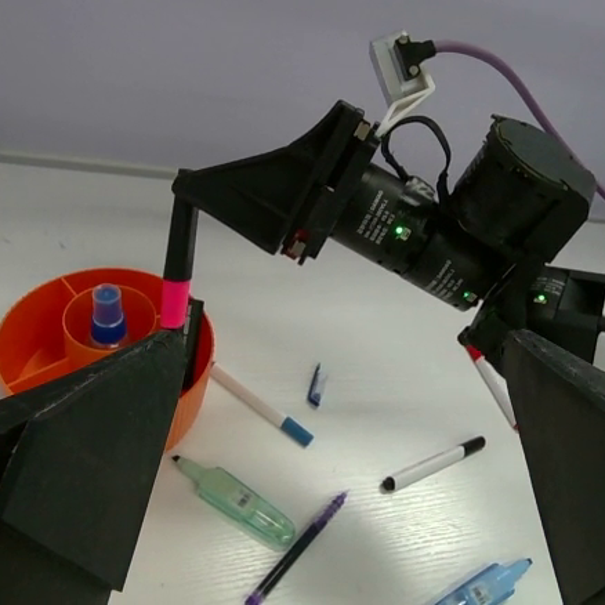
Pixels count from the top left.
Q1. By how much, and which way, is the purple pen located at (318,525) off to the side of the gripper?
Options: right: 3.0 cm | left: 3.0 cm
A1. left: 3.0 cm

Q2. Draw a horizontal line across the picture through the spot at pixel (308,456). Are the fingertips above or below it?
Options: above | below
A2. above

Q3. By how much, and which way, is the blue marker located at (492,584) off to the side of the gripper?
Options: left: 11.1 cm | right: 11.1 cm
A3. right: 11.1 cm

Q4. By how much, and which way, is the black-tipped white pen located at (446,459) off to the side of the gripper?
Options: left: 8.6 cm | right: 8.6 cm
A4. right: 8.6 cm

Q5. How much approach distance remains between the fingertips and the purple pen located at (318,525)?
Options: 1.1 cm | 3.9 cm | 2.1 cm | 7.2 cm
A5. 3.9 cm

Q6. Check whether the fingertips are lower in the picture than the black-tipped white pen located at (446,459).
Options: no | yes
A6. no

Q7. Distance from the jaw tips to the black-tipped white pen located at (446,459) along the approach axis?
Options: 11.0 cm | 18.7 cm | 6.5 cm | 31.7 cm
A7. 11.0 cm

